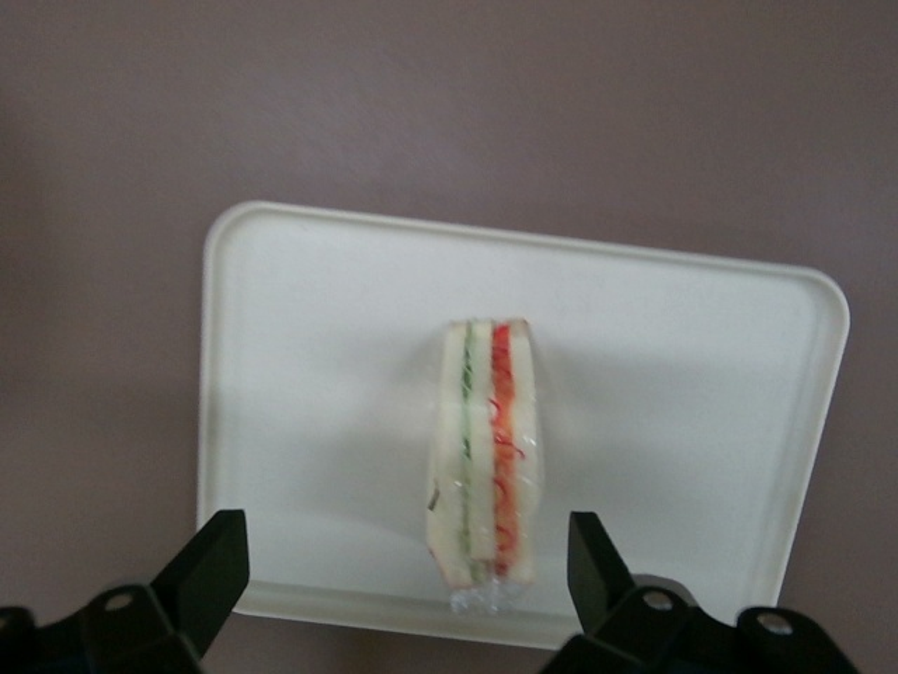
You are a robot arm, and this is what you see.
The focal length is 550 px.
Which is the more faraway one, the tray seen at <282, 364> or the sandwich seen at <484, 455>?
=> The tray, I'd say.
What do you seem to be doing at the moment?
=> I seem to be either about to pick up a wrapped sandwich from a tray or to have just placed it there.
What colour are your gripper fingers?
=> My gripper fingers are black.
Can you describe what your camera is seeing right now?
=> I see a pale rectangular tray with rounded corners on a plain brownish surface, with a sandwich in clear wrapping lying on it. The sandwich has layers of white bread with a green filling and a red-orange filling. Two black gripper fingers reach in from the bottom corners of the view.
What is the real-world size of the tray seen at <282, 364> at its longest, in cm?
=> Around 38.9 centimetres, longest side.
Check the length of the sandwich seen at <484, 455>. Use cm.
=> Somewhere around 14.7 centimetres.
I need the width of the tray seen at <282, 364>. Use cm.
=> Something like 27.2 centimetres.
